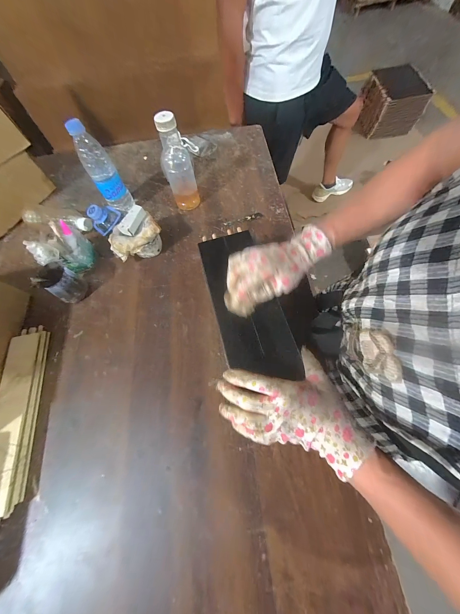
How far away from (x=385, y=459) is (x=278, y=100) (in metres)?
0.964

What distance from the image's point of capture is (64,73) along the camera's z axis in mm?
1203

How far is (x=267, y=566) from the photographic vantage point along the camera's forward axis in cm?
32.2

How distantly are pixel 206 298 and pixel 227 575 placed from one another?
424 mm

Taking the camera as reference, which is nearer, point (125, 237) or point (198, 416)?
point (198, 416)

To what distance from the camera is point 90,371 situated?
0.437m

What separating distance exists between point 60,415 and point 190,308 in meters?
0.300

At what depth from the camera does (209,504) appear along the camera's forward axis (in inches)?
13.83

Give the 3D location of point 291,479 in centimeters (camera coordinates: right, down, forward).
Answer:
(9.4, 26.7, 35.8)

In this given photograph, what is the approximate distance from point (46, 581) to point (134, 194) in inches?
30.68

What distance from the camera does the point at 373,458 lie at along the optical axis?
0.242 meters

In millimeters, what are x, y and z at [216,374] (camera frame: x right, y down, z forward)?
(-26, 126, 425)

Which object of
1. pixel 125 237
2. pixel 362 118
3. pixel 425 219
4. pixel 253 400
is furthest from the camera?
pixel 362 118

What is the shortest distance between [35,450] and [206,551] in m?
0.325

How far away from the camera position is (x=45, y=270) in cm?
45.8

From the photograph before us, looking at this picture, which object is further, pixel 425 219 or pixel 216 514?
pixel 216 514

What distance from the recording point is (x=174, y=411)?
40.8cm

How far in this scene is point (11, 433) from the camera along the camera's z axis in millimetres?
382

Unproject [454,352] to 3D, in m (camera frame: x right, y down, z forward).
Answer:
(0.159, 0.032, 0.160)

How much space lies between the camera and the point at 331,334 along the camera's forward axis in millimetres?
337

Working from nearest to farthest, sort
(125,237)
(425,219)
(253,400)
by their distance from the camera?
1. (425,219)
2. (253,400)
3. (125,237)

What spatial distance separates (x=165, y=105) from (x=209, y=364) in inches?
72.93

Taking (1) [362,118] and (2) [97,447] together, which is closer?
(2) [97,447]
